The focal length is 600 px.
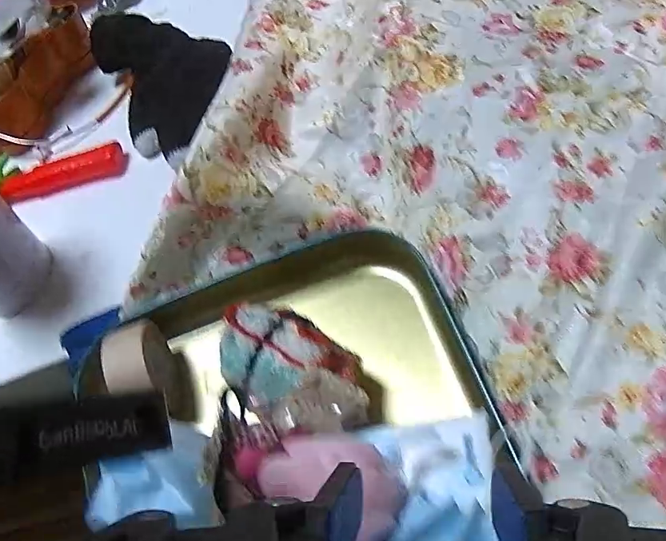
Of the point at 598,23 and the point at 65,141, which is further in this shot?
the point at 65,141

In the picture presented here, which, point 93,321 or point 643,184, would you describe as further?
point 93,321

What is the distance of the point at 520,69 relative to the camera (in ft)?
0.960

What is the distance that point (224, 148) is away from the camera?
0.315 meters

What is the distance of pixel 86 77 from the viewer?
50.6 centimetres

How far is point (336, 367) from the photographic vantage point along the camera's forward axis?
253 millimetres

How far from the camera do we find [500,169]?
0.268m

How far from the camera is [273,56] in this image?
1.184 feet

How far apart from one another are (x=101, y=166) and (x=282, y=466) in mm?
295

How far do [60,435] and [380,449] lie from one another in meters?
0.154

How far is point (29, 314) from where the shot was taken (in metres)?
0.373

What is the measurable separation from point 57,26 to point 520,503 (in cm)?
53.6

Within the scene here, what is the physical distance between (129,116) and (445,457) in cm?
35.5

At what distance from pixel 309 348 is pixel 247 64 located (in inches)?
7.47

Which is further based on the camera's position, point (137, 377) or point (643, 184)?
point (137, 377)

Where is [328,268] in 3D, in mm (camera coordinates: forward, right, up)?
(322, -3, 1)

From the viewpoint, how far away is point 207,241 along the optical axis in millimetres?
326

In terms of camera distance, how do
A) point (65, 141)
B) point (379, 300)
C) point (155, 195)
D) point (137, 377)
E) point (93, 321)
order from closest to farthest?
point (137, 377)
point (379, 300)
point (93, 321)
point (155, 195)
point (65, 141)

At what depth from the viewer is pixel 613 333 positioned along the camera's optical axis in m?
0.214

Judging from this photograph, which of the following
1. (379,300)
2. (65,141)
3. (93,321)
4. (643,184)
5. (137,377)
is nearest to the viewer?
(643,184)

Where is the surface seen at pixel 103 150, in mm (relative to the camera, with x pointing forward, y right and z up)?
(415, -171, 90)

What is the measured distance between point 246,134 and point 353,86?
0.072 metres

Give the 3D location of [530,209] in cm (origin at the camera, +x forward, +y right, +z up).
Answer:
(25.3, 8.6, 2.8)
